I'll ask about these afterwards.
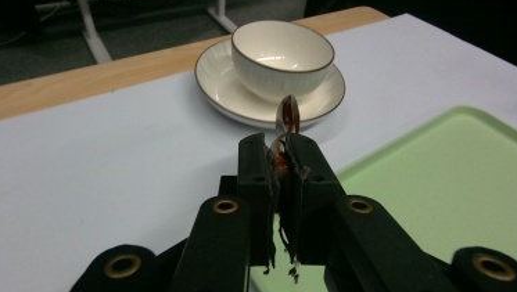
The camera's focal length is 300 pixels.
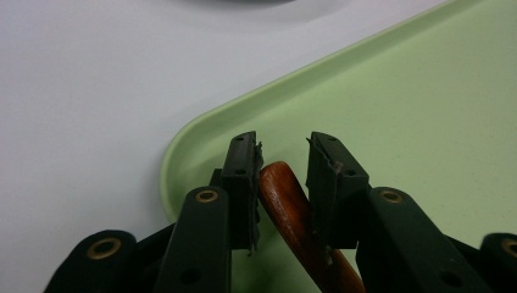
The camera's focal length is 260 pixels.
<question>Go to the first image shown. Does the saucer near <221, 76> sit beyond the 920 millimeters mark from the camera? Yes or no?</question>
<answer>No</answer>
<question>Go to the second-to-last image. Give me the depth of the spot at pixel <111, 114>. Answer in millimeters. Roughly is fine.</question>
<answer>Approx. 327 millimeters</answer>
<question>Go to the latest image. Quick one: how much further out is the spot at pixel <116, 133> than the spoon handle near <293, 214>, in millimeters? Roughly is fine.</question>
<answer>Approx. 41 millimeters</answer>
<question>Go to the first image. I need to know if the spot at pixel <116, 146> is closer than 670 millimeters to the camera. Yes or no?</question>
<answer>Yes</answer>
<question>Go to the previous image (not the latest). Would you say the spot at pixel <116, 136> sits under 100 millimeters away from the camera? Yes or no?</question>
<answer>No</answer>
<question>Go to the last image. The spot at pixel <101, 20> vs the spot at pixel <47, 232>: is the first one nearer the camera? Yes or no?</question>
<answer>No</answer>
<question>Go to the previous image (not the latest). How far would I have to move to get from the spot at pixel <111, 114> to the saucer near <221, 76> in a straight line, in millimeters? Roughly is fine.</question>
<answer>Approx. 140 millimeters</answer>
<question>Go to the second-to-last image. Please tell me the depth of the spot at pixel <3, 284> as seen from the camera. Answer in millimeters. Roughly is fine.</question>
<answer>Approx. 198 millimeters</answer>
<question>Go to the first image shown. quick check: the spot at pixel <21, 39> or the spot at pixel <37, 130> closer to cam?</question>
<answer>The spot at pixel <37, 130></answer>
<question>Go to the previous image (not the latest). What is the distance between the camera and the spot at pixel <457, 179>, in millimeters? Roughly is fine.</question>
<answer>Approx. 324 millimeters</answer>
